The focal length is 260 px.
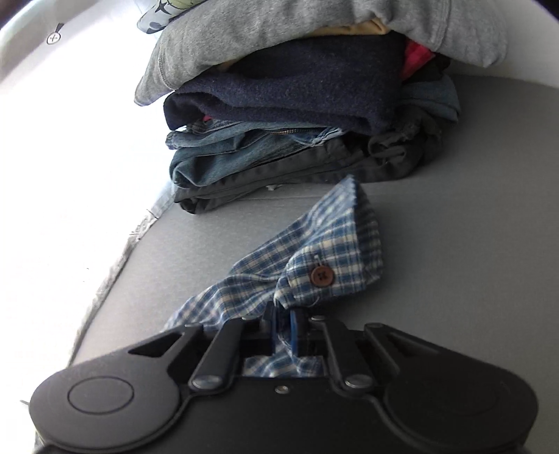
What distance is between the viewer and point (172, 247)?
34.3cm

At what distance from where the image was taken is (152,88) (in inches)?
7.82

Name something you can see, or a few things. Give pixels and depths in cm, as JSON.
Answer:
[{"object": "plaid shirt", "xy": [335, 244], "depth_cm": 13.4}, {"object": "brown button", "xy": [321, 275], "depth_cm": 13.7}, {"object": "table", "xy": [454, 244], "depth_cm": 14.3}]

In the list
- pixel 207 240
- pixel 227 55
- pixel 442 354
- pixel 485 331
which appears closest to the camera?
pixel 442 354

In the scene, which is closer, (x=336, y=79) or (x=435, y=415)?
(x=435, y=415)

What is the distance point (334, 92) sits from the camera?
0.158 meters

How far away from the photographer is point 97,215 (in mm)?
390

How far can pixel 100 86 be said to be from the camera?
307mm

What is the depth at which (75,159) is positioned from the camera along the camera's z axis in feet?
1.072

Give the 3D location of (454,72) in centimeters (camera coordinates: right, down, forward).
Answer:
(22.9, -23.2, 24.2)

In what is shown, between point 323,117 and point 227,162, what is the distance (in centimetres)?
12.4

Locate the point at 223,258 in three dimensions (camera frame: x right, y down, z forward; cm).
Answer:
(-6.3, 1.6, 26.3)

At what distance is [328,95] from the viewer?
0.529ft

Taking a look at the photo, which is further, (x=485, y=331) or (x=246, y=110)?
(x=246, y=110)

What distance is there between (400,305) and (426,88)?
17.9 centimetres

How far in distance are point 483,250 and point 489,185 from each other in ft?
0.190

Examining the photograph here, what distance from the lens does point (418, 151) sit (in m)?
0.180

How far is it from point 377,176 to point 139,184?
418 millimetres
